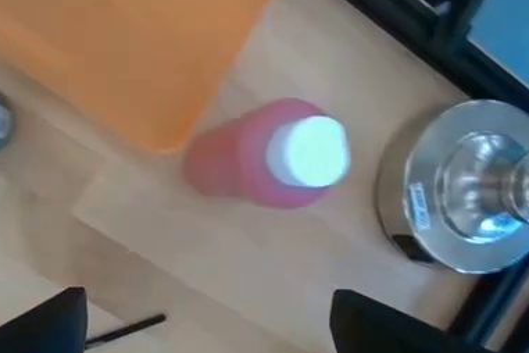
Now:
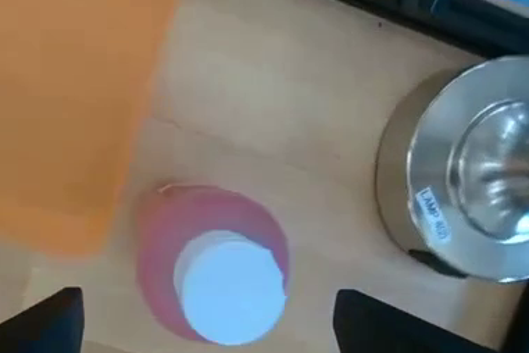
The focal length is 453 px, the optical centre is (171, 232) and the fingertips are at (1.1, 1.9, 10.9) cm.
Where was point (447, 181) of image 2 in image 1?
[434, 188]
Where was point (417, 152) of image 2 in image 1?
[414, 162]
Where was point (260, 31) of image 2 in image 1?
[320, 36]
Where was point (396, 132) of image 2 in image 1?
[398, 146]
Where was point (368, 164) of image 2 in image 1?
[373, 166]
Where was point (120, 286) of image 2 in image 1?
[160, 206]
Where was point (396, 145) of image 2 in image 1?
[397, 155]
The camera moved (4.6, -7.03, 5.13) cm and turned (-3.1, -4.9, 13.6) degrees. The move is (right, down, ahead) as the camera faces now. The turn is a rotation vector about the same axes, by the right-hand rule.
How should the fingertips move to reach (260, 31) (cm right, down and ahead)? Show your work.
Match in image 1: (320, 36)
Lens distortion: small
Corrected for the turn = (320, 36) rotated by (3.1, 4.9, -13.6) degrees = (312, -36)
Shift in y = -36 - 31 = -67 px
Pixels from centre = -36 - 232 = -268 px
Depth = (focal length * move down - pixels from centre * move ahead) / shift = (453 * (-7.03) - (-268) * 5.13) / (-67) = (-3184.59 - (-1374.84)) / (-67) = -1809.75 / (-67) = 27.0 cm
Right of the camera: about 5.4 cm
Down from the camera: about -12.1 cm
From the fingertips = (right, down, depth) - fingertips = (5.4, -12.1, 27.0) - (1.1, 1.9, 10.9) = (4.3, -14.0, 16.1) cm
Between the fingers? no
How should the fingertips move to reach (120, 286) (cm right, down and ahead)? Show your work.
Match in image 1: (160, 206)
Lens distortion: small
Corrected for the turn = (160, 206) rotated by (3.1, 4.9, -13.6) degrees = (190, 180)
Shift in y = 180 - 286 = -106 px
Pixels from centre = 180 - 232 = -52 px
Depth = (focal length * move down - pixels from centre * move ahead) / shift = (453 * (-7.03) - (-52) * 5.13) / (-106) = (-3184.59 - (-266.76)) / (-106) = -2917.83 / (-106) = 27.5 cm
Right of the camera = (x - centre x) * depth / focal length = (120 - 171) * 27.5 / 453 = -3.1 cm
Down from the camera = (y - centre y) * depth / focal length = (286 - 232) * 27.5 / 453 = 3.3 cm
From the fingertips = (right, down, depth) - fingertips = (-3.1, 3.3, 27.5) - (1.1, 1.9, 10.9) = (-4.2, 1.4, 16.6) cm
Between the fingers? no
